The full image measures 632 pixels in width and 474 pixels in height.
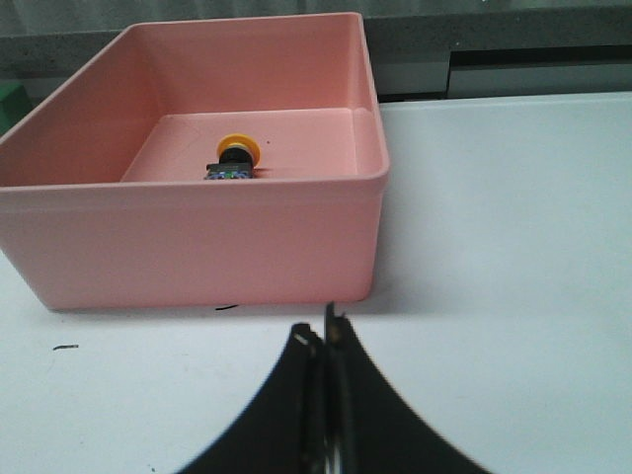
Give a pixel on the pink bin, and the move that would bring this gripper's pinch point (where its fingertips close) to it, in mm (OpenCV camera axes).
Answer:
(198, 232), offset (-67, -28, 157)

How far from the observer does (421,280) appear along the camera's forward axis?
328mm

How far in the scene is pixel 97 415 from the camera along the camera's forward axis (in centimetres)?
26.2

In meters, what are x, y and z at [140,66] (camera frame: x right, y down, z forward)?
(-0.178, -0.165, 0.508)

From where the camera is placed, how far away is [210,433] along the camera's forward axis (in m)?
0.250

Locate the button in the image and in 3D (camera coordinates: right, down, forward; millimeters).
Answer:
[234,160], at (-66, -55, 410)

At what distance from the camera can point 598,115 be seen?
0.508 meters

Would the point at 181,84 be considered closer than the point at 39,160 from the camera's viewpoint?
No

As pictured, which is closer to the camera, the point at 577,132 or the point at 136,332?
the point at 136,332

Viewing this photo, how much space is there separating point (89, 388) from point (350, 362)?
23.7 centimetres

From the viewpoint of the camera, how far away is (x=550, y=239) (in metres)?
0.356

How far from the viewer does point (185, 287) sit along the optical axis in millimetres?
305

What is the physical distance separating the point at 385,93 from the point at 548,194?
0.783ft

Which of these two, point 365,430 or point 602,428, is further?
point 602,428

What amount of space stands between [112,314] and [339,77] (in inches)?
13.43

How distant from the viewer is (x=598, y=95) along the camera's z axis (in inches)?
21.43

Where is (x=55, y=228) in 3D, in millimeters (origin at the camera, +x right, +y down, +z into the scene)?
(-143, 2, 273)

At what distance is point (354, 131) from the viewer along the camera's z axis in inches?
19.74

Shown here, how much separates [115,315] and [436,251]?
0.738ft
